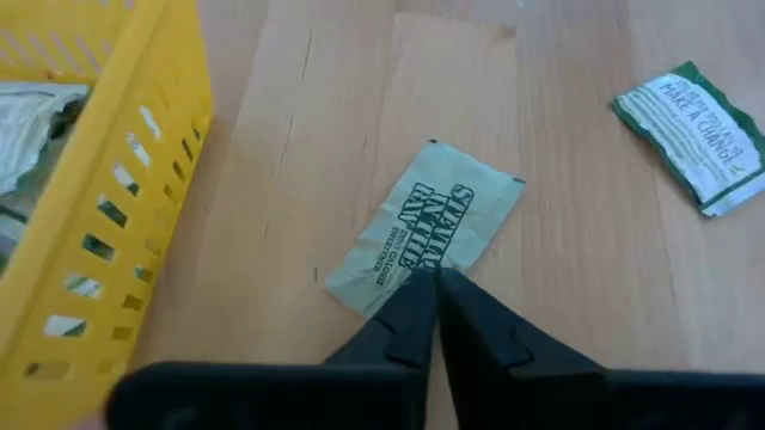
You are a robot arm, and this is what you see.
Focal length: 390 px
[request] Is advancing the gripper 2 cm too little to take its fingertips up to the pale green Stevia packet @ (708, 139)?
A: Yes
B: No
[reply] A
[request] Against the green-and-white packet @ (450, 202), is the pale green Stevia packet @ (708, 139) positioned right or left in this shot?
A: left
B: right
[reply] B
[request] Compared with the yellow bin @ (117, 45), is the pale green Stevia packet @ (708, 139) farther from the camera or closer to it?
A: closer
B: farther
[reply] B
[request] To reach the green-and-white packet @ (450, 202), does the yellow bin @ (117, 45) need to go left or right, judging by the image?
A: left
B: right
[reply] B
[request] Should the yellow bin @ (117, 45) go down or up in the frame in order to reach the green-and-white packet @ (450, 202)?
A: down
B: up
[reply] A
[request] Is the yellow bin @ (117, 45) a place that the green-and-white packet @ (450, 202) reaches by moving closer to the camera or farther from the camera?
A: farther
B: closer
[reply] B
